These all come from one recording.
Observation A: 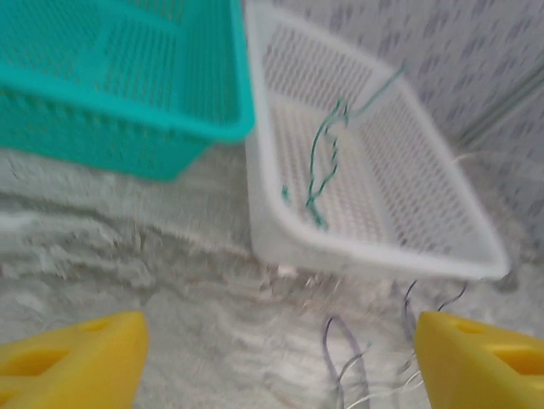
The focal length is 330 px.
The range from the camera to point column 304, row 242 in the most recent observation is 21.4 cm.
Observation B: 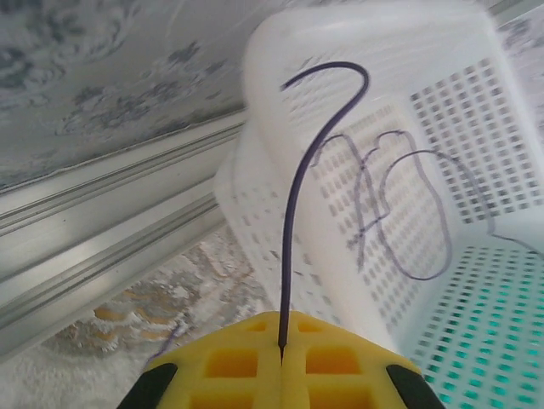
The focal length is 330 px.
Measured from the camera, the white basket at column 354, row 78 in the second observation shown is 22.2 cm away.
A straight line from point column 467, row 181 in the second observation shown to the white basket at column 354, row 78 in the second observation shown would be 22.5 cm long.
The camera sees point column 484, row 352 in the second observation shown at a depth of 24.7 cm.
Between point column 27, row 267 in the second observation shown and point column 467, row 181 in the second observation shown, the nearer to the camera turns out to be point column 27, row 267 in the second observation shown.
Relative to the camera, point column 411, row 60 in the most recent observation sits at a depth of 29.4 cm.
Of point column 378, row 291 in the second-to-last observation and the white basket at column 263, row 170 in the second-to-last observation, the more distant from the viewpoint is point column 378, row 291 in the second-to-last observation.
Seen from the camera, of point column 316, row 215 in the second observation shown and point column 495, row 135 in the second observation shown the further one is point column 495, row 135 in the second observation shown.
